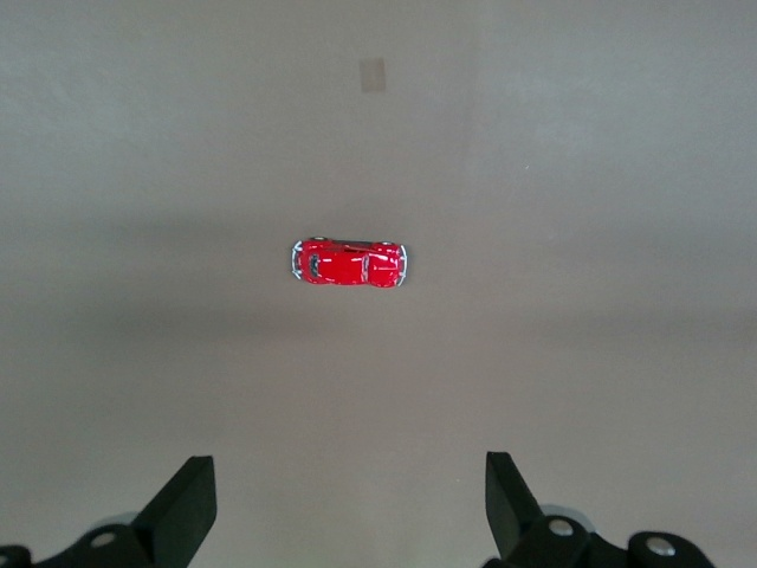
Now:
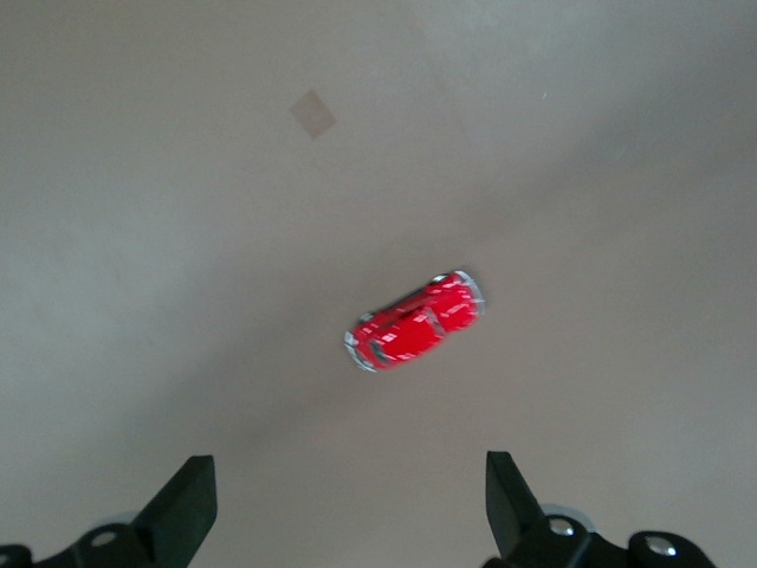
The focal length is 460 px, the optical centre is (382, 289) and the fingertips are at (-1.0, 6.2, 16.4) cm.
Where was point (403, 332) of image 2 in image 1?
[339, 262]
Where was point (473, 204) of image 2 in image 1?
[439, 207]
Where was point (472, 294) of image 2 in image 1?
[401, 267]
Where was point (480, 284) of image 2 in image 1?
[409, 265]
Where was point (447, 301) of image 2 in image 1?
[382, 260]
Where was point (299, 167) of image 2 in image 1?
[340, 104]
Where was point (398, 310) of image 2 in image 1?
[345, 245]
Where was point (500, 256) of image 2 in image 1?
[435, 254]
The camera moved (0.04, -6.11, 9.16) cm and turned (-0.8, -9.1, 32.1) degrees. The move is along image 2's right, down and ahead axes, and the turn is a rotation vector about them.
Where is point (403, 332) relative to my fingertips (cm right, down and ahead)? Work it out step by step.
In image 1: (339, 262)
Lens distortion: small
Corrected for the turn = (339, 262) rotated by (0.8, 9.1, -32.1) degrees = (399, 263)
Parallax in y = 263 - 332 = -69 px
Pixels from centre = 263 - 289 = -26 px
Depth = (focal length · move down - pixels from centre · move ahead) / parallax = (460 · (-6.11) - (-26) · 9.16) / (-69) = (-2810.6 - (-238.16)) / (-69) = -2572.44 / (-69) = 37.3 cm
Right of the camera = (x - centre x) · depth / focal length = (403 - 382) · 37.3 / 460 = 1.7 cm
Down from the camera = (y - centre y) · depth / focal length = (332 - 289) · 37.3 / 460 = 3.5 cm
Offset = (right, down, depth) - fingertips = (1.7, 3.5, 37.3) - (-1.0, 6.2, 16.4) = (2.7, -2.7, 20.9) cm
Between the fingers? no
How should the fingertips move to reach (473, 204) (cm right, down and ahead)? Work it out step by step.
In image 1: (439, 207)
Lens distortion: small
Corrected for the turn = (439, 207) rotated by (0.8, 9.1, -32.1) degrees = (455, 160)
Parallax in y = 160 - 204 = -44 px
Pixels from centre = 160 - 289 = -129 px
Depth = (focal length · move down - pixels from centre · move ahead) / parallax = (460 · (-6.11) - (-129) · 9.16) / (-44) = (-2810.6 - (-1181.64)) / (-44) = -1628.96 / (-44) = 37.0 cm
Right of the camera = (x - centre x) · depth / focal length = (473 - 382) · 37.0 / 460 = 7.3 cm
Down from the camera = (y - centre y) · depth / focal length = (204 - 289) · 37.0 / 460 = -6.8 cm
Offset = (right, down, depth) - fingertips = (7.3, -6.8, 37.0) - (-1.0, 6.2, 16.4) = (8.3, -13.0, 20.6) cm
Between the fingers? no
